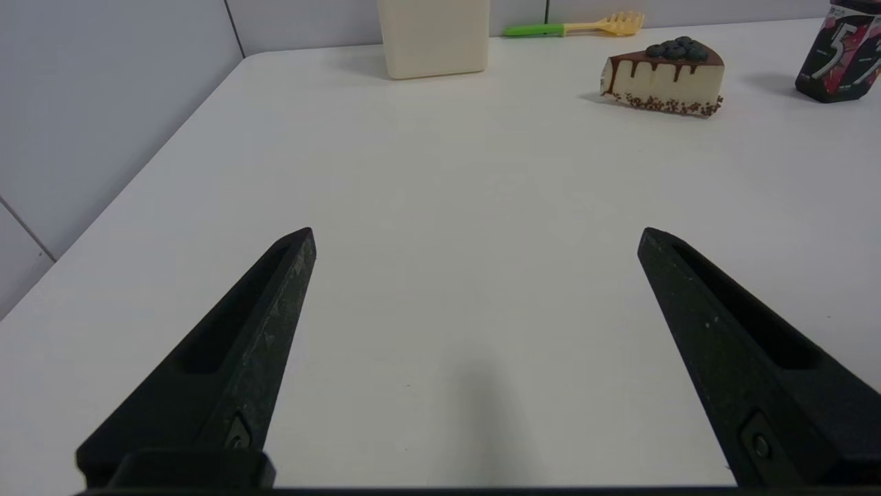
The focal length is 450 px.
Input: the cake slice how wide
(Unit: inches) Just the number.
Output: 2.2
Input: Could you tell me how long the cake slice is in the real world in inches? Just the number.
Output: 3.6
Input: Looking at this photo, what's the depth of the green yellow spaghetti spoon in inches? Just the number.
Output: 21.7
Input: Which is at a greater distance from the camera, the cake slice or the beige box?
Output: beige box
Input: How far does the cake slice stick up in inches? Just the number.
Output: 1.9
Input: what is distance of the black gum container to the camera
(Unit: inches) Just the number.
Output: 14.3
